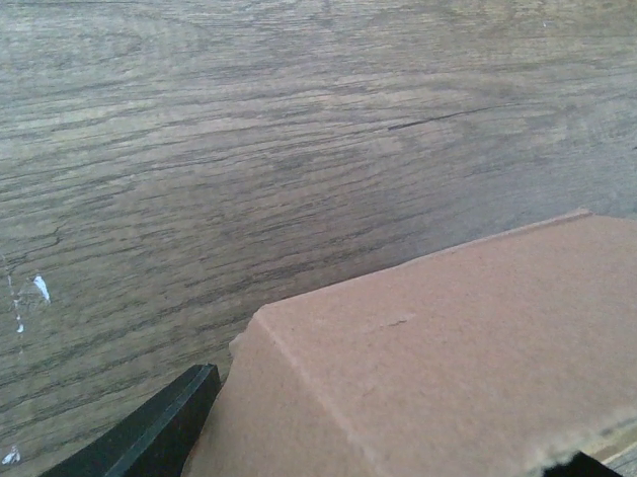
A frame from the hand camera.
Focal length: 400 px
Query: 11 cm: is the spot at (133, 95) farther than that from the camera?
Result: yes
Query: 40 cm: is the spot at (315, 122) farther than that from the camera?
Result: no
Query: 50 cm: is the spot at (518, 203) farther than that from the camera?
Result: no
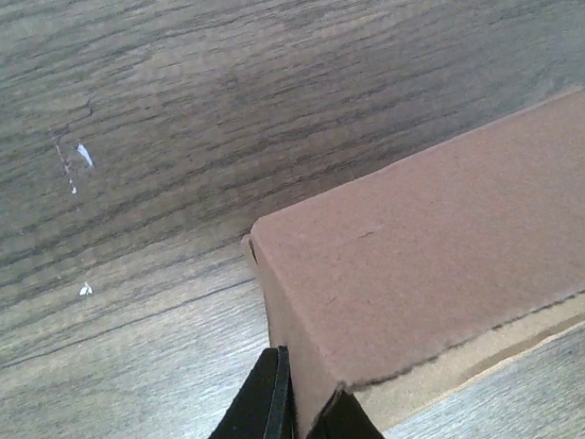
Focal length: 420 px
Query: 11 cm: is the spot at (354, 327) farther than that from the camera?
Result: no
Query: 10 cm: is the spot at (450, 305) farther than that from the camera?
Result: no
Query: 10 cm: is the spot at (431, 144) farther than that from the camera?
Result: yes
